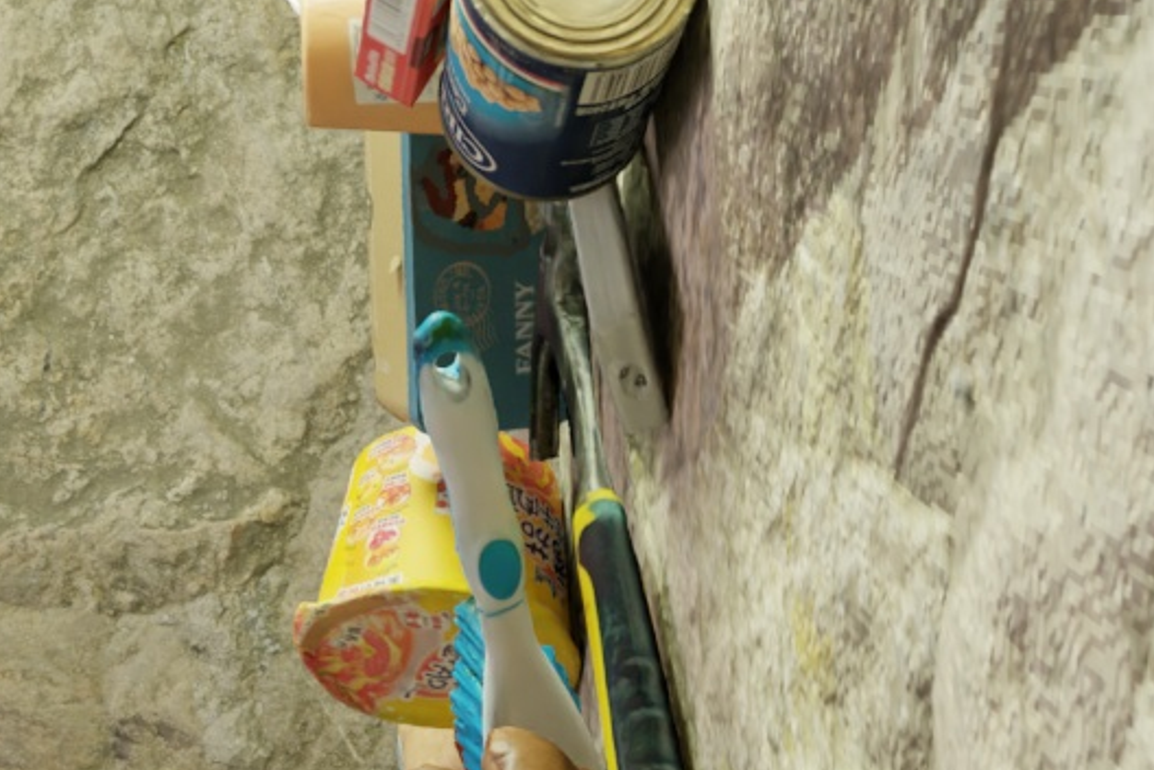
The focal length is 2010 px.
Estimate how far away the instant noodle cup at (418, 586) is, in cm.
100.2
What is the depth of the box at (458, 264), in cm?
92.5
